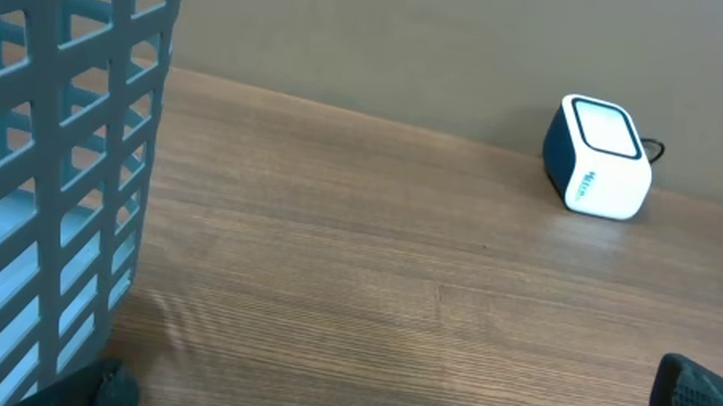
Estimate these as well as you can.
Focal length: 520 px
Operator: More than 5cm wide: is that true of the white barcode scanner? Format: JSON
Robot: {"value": true}
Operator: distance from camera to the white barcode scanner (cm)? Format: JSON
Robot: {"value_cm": 52.4}
